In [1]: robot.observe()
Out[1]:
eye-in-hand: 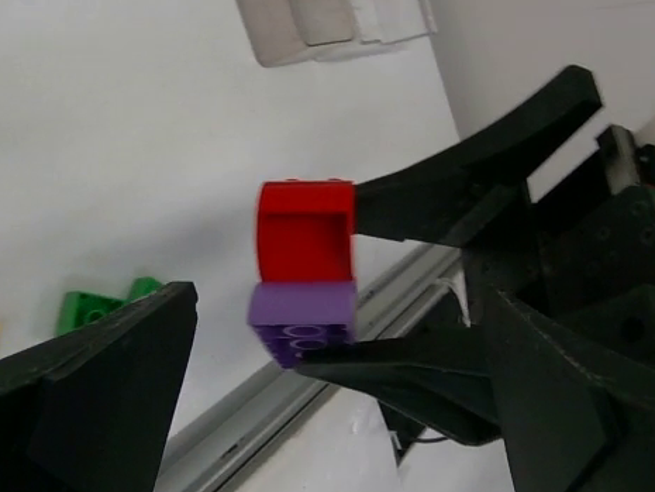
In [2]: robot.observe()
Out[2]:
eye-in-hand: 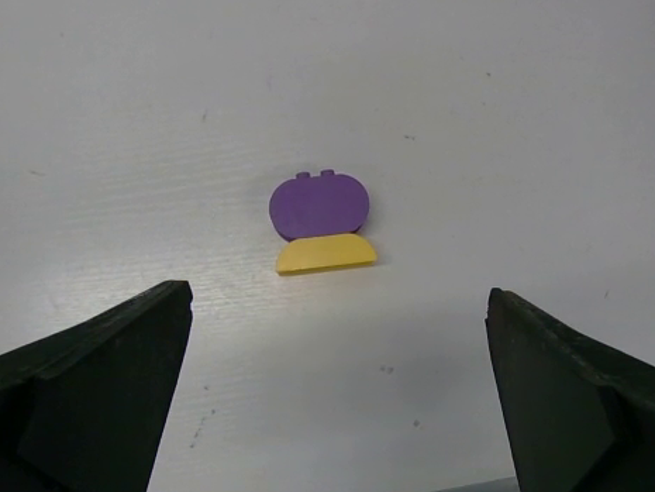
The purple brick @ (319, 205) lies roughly 20.3 cm from the fingertips.
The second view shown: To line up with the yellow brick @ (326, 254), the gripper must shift left.
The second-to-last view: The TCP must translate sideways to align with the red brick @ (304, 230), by 1.2 cm left.
